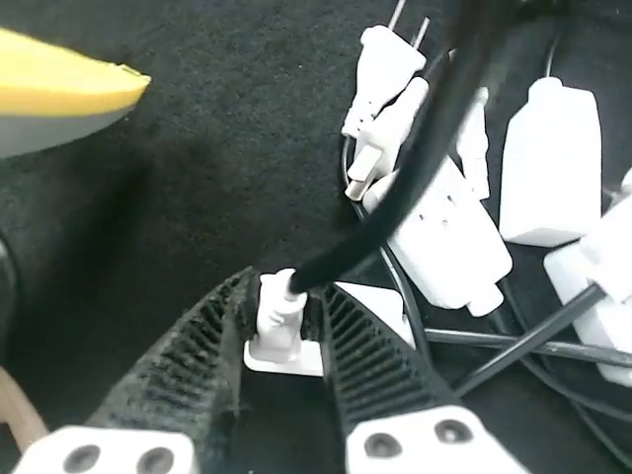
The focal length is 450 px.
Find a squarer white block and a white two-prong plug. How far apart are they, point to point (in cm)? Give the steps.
Squarer white block: at (550, 163), depth ≈ 13.9 cm
White two-prong plug: at (279, 327), depth ≈ 12.2 cm
Offset in the image plane ≈ 9.5 cm
Depth offset = 13.9 - 12.2 = 1.7 cm
Distance = √(offset in the image plane² + depth offset²) = √(9.5² + 1.7²) = 9.7 cm
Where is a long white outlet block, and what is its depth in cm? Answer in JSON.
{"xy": [448, 237], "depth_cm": 14.1}
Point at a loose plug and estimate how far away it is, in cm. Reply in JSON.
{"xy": [387, 57], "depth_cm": 15.9}
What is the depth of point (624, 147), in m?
0.166
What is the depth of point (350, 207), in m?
0.159
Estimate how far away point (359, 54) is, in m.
0.166
